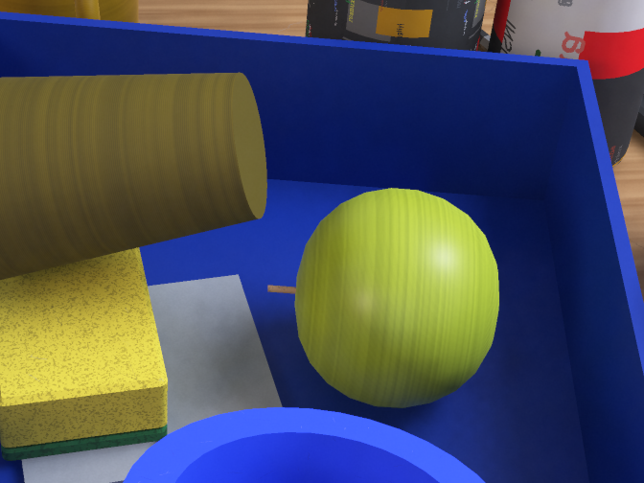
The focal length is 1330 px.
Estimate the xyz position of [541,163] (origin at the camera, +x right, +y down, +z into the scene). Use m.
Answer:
(0.097, -0.034, 0.583)

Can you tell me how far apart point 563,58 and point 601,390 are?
0.154 m

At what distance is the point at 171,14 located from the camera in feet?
2.277

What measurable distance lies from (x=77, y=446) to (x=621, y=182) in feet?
0.952

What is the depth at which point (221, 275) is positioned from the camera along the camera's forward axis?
21.38 inches

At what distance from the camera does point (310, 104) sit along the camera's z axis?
56.6cm

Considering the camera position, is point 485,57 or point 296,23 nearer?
point 485,57

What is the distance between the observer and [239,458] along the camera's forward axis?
353mm

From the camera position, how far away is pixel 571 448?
0.488 meters

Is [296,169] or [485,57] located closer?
[485,57]

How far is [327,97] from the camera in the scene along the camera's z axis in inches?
22.17

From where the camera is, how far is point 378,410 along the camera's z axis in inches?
19.46

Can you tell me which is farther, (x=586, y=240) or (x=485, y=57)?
(x=485, y=57)

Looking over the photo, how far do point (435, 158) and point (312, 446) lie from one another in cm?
24.8

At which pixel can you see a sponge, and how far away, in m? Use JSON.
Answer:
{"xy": [77, 358], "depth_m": 0.455}

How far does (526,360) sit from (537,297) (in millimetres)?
38

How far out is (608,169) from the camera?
1.635ft

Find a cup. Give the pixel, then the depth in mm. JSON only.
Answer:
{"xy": [96, 165], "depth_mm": 431}

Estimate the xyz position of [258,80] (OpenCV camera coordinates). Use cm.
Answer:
(-2.7, -6.8, 55.8)
